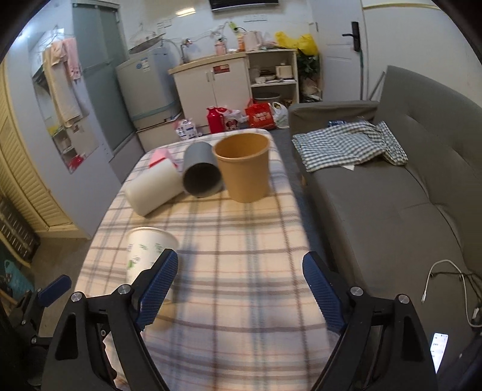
Prompt: If a point cloud filter discards everything nearer than a cutoff distance, which of the grey cup located at column 201, row 174 or the white cup located at column 146, row 242 could survive while the other is cut?
Response: the grey cup

Prompt: Printing this photo line by line beginning at the top, would the grey cup located at column 201, row 174 start printing later than the white cup located at column 146, row 242?
Response: no

Prompt: In this photo, which edge of the white cup located at column 146, row 242 faces toward the brown cup located at column 250, row 170: left or right?
Response: right

Prompt: Suppose you stand behind the camera facing the same way. Which shoulder, right or left, is the white cup located at column 146, row 242 farther from?
Response: right

